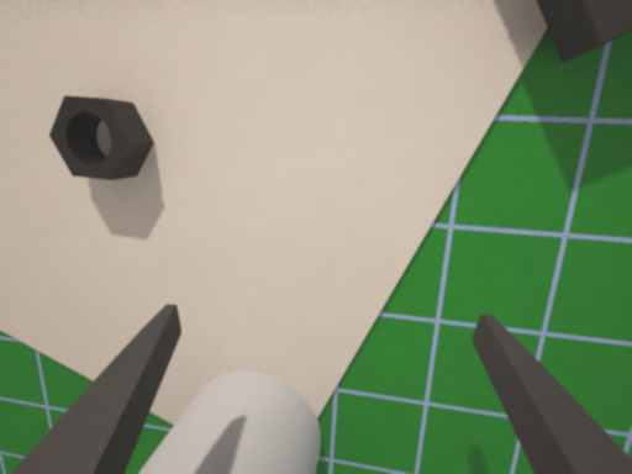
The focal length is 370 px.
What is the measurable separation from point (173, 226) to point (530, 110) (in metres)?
0.19

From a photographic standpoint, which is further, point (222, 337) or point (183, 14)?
point (222, 337)

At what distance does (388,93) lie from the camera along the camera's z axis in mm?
169

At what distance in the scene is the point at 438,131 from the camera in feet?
0.56

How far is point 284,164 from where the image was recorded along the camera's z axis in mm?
187

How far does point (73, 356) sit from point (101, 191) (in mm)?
117

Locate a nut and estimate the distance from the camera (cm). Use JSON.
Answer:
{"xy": [84, 143], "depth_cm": 19.3}

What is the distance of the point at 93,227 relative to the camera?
8.53 inches

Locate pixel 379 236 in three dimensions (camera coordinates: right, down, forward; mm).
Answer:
(32, 0, 187)

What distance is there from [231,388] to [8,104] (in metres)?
0.20

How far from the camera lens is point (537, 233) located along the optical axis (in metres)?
0.17

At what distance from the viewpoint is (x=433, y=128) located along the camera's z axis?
17.0cm

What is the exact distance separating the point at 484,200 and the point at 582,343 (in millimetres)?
89

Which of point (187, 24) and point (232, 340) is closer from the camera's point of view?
point (187, 24)

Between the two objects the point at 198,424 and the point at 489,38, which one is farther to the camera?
the point at 198,424

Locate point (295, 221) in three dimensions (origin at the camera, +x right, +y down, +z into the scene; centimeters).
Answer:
(-1.1, -0.8, 19.3)

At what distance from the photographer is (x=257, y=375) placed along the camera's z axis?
21.8 centimetres

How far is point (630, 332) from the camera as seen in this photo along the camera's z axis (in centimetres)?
17.9
